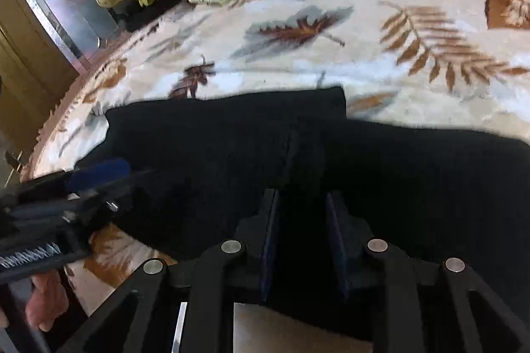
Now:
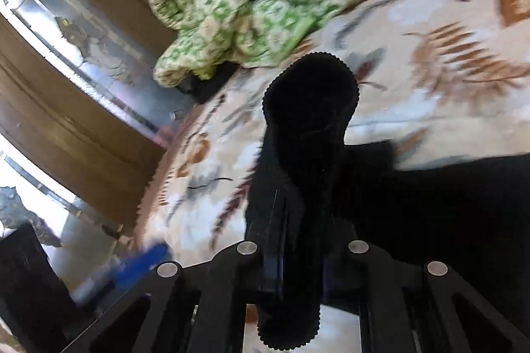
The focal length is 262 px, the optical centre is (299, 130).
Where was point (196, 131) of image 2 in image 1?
[116, 57]
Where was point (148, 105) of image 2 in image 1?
[79, 27]
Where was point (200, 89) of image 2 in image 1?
[135, 17]
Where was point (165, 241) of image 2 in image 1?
[54, 172]
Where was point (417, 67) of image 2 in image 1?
[386, 34]
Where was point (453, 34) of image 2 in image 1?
[433, 16]
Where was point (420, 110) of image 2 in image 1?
[385, 73]
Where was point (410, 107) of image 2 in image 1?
[372, 68]
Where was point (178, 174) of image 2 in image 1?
[85, 99]
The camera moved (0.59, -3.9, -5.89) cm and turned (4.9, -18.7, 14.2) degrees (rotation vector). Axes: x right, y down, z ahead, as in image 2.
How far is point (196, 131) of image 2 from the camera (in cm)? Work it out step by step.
Same point in image 1: (116, 57)
Lens distortion: too large to triangulate
Depth by eye ≈ 70.2 cm
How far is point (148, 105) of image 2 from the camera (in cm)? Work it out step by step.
Same point in image 1: (79, 27)
Lens distortion: too large to triangulate
Depth by eye ≈ 109.7 cm
